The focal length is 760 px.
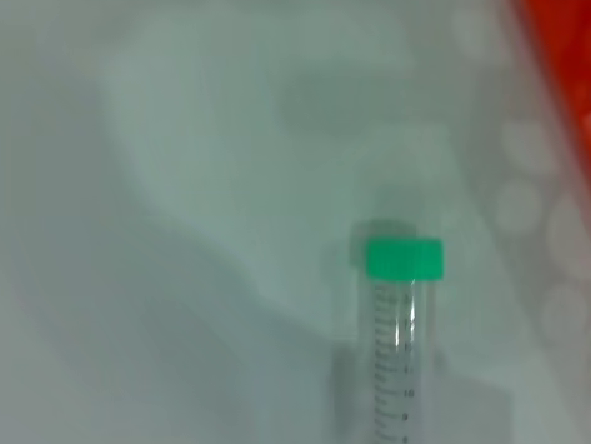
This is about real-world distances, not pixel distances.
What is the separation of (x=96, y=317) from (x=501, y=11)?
0.146 m

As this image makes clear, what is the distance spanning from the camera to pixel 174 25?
0.199 metres

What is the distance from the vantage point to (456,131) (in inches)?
8.87

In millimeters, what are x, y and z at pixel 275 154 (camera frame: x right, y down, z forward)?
(-6, -19, 209)

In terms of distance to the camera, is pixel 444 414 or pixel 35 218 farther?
pixel 444 414

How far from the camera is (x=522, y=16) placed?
230 mm

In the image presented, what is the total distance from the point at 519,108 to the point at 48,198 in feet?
0.455

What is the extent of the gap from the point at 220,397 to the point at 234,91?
83 mm

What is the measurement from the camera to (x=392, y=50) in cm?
21.8

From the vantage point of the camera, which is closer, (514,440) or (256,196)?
(256,196)

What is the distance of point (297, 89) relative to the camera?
21.0cm

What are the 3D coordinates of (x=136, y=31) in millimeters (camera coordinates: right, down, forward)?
(-41, -49, 197)

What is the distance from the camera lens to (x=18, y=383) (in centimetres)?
19.4

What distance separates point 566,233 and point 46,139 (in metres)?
0.156

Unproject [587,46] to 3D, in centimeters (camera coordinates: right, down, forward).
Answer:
(8.3, -5.0, 21.2)

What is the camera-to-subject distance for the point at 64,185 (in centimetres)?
19.4

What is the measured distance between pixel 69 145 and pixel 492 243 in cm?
12.6

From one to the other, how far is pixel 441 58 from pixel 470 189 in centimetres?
4.0

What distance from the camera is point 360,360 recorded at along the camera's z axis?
221 millimetres

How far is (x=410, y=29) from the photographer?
0.219m

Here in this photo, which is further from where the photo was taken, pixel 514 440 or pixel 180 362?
pixel 514 440
